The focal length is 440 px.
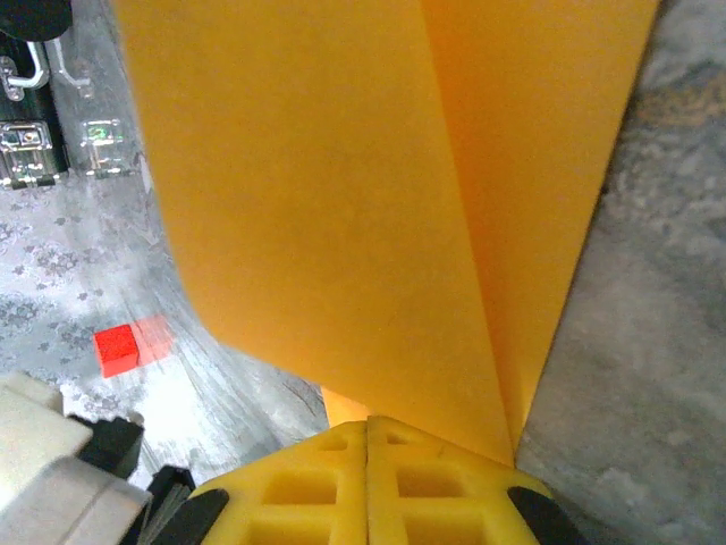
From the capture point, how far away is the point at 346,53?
0.231 feet

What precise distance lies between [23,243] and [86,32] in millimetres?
527

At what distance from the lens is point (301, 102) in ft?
0.269

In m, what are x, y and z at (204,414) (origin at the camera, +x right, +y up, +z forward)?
(-0.088, -0.078, 0.243)

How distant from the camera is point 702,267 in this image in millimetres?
42

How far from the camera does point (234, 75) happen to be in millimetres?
97

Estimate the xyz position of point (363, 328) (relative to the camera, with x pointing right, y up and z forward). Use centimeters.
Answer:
(0.0, -1.1, 8.5)

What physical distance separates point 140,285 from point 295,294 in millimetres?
241

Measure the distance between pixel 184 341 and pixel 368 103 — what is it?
0.200 m

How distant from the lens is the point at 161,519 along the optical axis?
0.515 feet

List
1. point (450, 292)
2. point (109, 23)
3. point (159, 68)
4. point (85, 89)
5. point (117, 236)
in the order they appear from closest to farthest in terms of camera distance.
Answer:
1. point (450, 292)
2. point (159, 68)
3. point (109, 23)
4. point (85, 89)
5. point (117, 236)

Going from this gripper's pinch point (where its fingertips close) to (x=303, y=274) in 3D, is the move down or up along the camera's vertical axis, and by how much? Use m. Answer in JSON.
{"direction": "up", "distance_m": 0.035}

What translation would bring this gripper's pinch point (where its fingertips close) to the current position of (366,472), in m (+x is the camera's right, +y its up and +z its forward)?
(-0.001, 0.004, -0.024)

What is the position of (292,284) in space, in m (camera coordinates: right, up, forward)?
(-0.016, -0.003, 0.101)

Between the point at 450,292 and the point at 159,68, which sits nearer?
the point at 450,292

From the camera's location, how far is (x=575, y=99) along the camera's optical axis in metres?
0.046

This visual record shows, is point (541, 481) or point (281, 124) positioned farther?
point (281, 124)

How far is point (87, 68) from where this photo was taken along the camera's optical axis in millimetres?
250

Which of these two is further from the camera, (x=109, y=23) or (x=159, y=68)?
(x=109, y=23)

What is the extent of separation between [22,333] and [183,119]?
0.680 metres

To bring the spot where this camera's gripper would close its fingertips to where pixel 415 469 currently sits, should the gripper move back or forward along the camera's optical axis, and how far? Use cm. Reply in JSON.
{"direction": "back", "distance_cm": 2.2}

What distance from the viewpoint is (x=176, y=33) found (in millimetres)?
116

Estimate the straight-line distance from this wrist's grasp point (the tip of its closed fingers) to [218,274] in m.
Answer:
0.069

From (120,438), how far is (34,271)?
0.667m

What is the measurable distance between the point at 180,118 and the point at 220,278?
0.047 m

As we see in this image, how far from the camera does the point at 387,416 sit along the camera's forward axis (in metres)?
0.088

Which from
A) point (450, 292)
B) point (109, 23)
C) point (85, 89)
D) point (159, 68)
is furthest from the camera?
point (85, 89)
